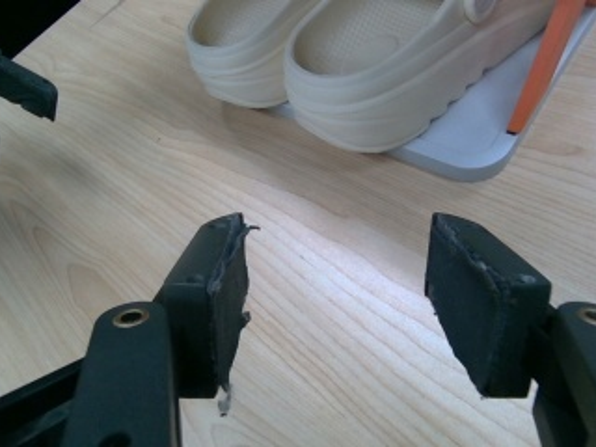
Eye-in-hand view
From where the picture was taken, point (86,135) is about 0.351 metres away.
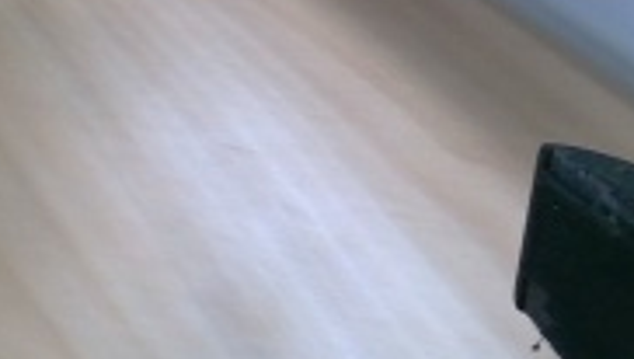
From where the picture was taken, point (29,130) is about 0.217 metres away.
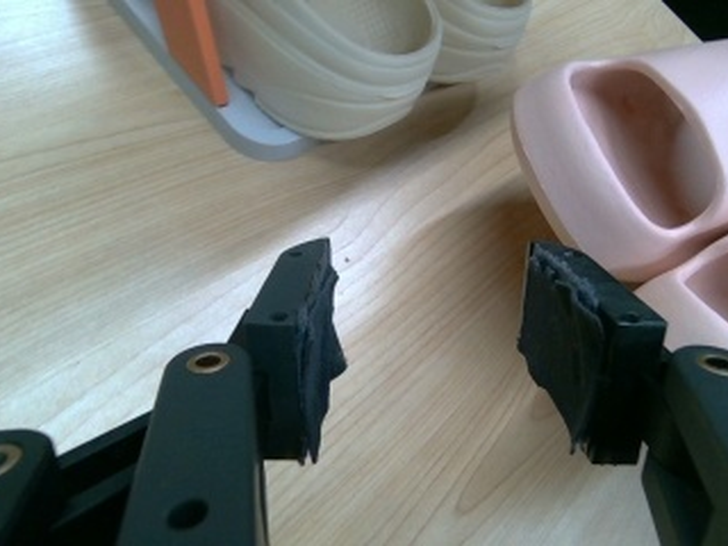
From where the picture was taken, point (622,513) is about 0.221 metres away.
